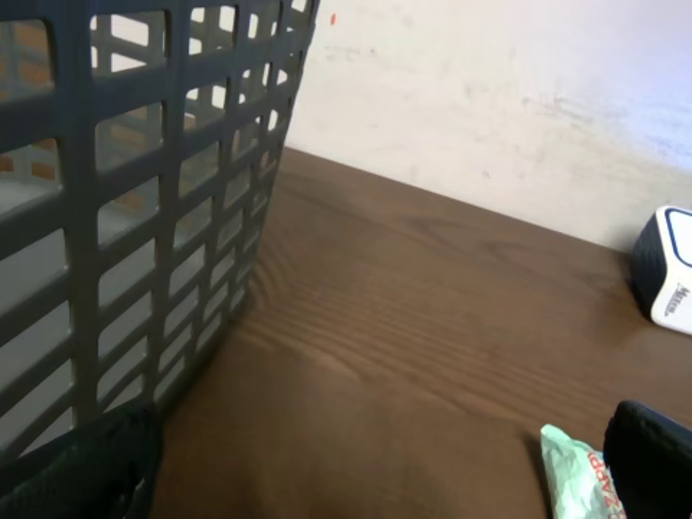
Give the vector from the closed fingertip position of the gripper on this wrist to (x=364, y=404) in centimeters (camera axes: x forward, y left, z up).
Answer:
(21.2, -0.6, -6.1)

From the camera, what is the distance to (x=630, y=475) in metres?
0.08

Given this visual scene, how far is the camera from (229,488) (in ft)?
0.81

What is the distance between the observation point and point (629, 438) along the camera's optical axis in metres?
0.08

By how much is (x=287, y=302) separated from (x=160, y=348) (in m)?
0.17

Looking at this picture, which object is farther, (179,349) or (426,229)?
(426,229)

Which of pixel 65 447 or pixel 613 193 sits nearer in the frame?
pixel 65 447

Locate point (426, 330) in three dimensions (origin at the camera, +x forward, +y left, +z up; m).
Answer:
(0.378, -0.065, -0.058)

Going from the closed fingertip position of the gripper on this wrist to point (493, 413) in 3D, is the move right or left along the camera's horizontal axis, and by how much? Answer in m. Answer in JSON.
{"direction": "right", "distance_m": 0.097}

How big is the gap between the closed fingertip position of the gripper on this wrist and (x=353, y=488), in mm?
188

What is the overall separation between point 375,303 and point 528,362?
134 millimetres

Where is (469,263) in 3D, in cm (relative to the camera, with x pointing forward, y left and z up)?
(47.9, -12.9, -0.4)

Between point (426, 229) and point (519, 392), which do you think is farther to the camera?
point (426, 229)

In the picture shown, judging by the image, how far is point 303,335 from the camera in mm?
350

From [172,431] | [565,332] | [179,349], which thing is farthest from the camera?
[565,332]

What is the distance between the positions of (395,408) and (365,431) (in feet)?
0.10

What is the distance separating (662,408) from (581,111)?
0.33 meters

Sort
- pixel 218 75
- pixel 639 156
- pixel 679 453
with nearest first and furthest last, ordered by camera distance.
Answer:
pixel 679 453 < pixel 218 75 < pixel 639 156

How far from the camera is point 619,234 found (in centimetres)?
56.8

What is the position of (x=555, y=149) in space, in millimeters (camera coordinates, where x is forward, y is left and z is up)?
(542, -251, 132)

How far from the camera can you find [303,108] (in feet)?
1.99

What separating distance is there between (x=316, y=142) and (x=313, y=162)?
0.107ft

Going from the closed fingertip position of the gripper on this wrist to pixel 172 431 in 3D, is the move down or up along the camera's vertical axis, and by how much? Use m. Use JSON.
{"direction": "down", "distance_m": 0.062}

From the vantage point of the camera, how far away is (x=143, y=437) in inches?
3.89

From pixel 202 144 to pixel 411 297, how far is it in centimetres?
27.5

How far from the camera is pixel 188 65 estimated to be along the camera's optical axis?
142mm

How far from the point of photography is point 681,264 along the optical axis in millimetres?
427
